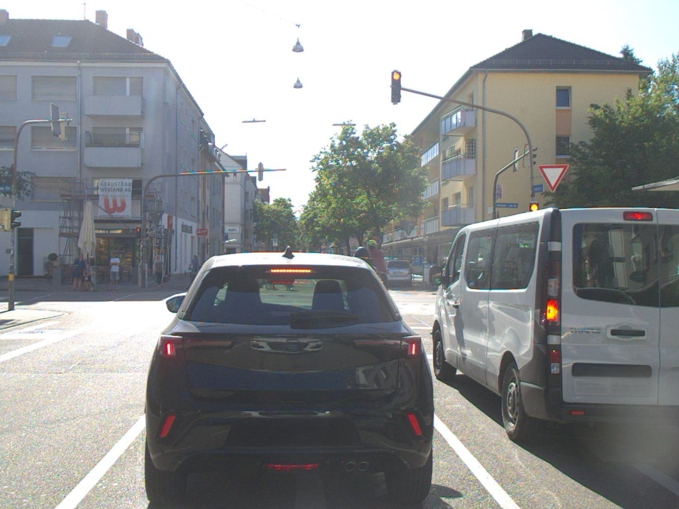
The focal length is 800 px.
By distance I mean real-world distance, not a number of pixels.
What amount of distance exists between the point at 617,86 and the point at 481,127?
8412 millimetres

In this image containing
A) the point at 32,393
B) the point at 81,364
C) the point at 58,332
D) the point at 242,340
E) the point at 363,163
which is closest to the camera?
the point at 242,340

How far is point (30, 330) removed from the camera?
16902 millimetres

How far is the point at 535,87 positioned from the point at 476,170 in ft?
18.9

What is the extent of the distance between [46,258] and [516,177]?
27748 mm

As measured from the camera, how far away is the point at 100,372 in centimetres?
1061

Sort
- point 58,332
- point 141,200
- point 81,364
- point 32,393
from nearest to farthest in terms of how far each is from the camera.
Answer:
point 32,393
point 81,364
point 58,332
point 141,200

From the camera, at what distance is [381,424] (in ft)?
14.8

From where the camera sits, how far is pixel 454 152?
5528 cm

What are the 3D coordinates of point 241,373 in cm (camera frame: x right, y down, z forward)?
(-55, 64, 451)

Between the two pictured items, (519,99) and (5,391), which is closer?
(5,391)

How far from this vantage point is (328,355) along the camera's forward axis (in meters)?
4.51

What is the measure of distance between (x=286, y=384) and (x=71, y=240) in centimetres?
4423

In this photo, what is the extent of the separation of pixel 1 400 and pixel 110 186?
121ft

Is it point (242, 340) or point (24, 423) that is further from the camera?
point (24, 423)

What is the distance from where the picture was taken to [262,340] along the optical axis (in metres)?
4.46

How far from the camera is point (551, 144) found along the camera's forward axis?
4766 cm

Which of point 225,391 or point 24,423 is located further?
point 24,423

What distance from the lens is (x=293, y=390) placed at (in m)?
4.46

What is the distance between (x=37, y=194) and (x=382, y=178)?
71.0 feet

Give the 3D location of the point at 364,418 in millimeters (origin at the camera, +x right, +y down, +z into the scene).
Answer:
(142, 903, 4625)

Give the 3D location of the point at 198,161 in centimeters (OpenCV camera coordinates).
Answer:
(-1111, -695, 6250)

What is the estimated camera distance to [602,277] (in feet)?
21.1
